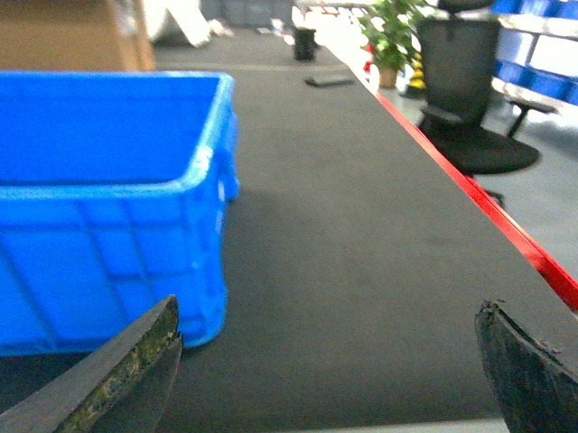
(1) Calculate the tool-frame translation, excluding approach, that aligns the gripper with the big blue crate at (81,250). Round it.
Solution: left by 6 inches, then down by 3 inches
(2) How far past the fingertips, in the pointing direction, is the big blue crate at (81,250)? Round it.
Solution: 5 inches
